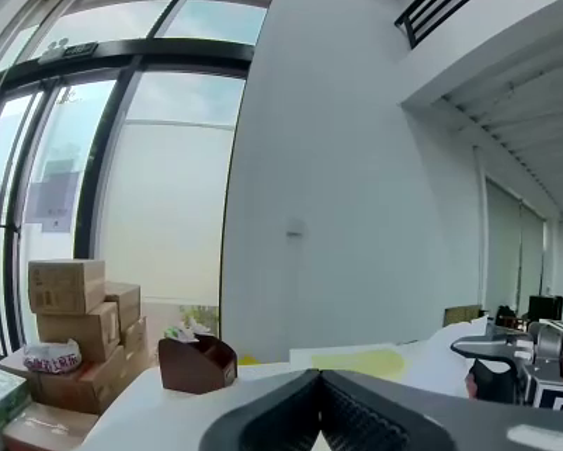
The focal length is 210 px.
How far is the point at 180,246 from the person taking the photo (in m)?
1.334

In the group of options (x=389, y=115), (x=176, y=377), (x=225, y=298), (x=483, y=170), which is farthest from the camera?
(x=483, y=170)

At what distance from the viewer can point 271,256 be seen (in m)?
1.118

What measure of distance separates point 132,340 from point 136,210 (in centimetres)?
82.4

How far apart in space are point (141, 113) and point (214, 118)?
1.819 feet

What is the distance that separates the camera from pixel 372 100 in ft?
4.711

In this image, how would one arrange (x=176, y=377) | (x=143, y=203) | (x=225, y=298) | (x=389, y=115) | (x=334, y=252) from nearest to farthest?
(x=176, y=377) → (x=225, y=298) → (x=334, y=252) → (x=143, y=203) → (x=389, y=115)

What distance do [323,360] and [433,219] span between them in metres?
1.507

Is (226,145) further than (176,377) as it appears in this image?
Yes

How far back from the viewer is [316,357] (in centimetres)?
45.5

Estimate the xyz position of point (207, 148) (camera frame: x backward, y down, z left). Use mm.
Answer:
(-1472, -544, 520)

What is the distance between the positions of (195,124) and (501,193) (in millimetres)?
3713

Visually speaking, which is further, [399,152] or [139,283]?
[399,152]

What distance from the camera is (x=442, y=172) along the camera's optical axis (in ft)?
5.004

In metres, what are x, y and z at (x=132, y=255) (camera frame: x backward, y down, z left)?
(-1.263, 0.155, 0.971)

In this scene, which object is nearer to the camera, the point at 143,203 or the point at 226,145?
the point at 143,203

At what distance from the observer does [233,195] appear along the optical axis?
3.667 feet

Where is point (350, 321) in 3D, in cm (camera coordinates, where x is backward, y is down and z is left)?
(-115.5, 57.9, -41.4)

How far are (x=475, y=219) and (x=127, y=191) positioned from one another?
2.909 m

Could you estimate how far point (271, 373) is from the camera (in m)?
0.472

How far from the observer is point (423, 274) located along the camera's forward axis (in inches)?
52.35

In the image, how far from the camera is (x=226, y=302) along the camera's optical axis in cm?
102.4

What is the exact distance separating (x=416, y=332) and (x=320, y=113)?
1700 mm
